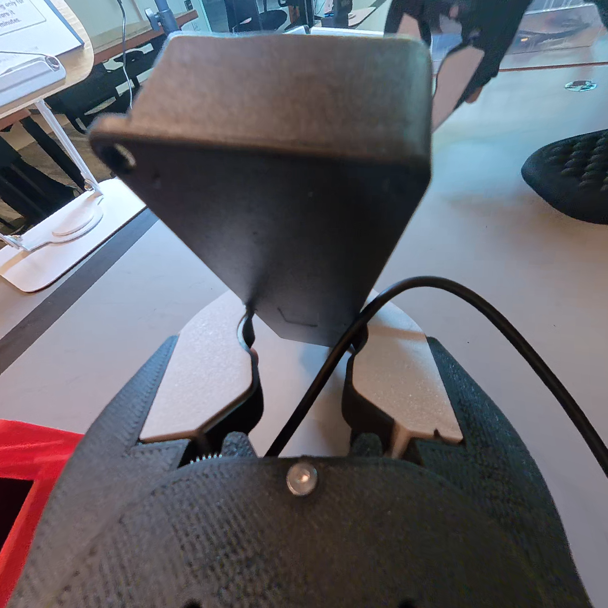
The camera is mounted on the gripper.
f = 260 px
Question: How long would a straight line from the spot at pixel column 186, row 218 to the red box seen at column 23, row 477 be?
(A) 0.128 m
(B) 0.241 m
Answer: (B)

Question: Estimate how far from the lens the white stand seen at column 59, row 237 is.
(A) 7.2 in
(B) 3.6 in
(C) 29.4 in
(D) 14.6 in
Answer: (D)

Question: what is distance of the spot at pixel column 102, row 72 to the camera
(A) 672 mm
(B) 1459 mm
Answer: (B)

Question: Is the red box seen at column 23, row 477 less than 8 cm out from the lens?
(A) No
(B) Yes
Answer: (A)

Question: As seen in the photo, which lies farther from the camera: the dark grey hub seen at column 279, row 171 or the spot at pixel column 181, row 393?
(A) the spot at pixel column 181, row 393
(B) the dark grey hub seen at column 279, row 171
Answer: (A)

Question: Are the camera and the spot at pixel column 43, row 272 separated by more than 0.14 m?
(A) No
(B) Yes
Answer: (B)

